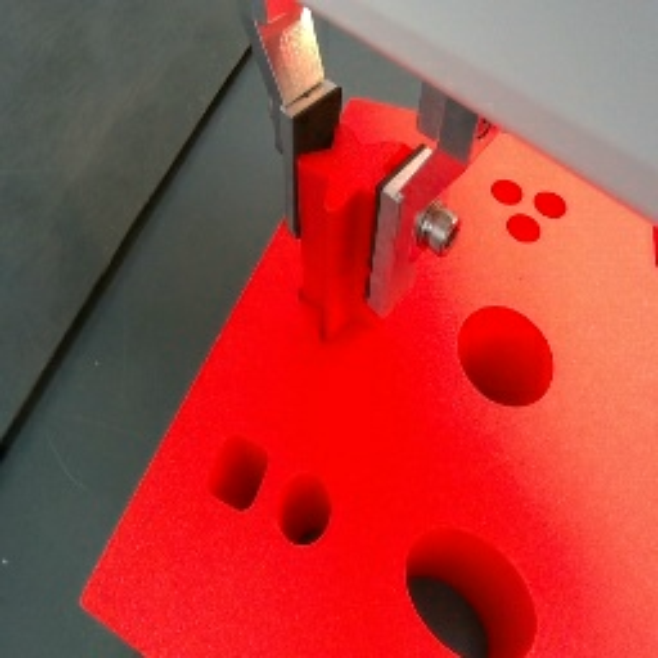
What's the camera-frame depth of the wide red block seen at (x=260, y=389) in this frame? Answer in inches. Roughly 6.1 in.
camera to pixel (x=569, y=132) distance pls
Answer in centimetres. 6.4 cm.
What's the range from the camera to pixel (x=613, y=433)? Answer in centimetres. Close to 13.8 cm.
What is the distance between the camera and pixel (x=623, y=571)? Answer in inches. 4.6 in from the camera.
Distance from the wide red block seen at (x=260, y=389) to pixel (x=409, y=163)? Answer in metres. About 0.082 m, straight-line.
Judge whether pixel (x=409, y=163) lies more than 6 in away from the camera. no
